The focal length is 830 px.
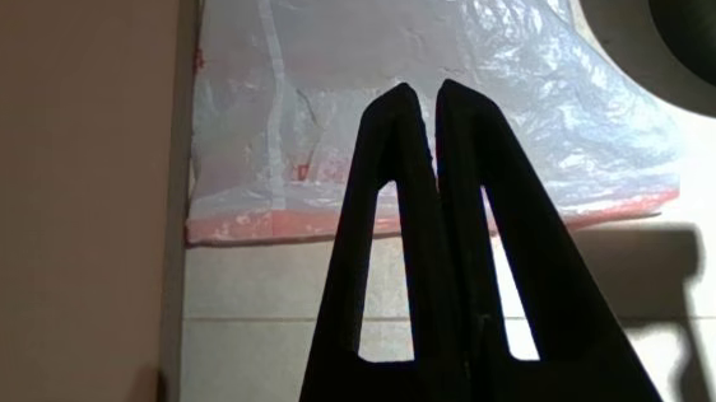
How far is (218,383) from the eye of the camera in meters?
0.695

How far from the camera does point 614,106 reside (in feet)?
2.202

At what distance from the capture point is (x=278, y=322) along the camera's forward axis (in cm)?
70.6

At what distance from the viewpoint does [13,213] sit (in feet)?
1.236

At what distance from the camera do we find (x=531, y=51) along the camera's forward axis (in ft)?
2.163

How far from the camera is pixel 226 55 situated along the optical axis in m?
0.711

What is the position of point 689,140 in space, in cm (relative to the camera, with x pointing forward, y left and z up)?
(75.5, -29.5, 5.5)

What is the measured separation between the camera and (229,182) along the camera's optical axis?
67.9 centimetres

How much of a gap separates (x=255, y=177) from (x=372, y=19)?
0.156 metres

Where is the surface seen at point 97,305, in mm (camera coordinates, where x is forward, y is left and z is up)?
(484, 149, -59)

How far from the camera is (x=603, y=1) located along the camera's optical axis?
0.800 meters

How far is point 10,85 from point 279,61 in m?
0.348

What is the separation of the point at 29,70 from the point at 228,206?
0.293 metres

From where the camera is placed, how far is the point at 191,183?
0.700 metres

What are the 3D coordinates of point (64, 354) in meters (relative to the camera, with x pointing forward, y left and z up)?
(0.435, 0.150, -0.077)
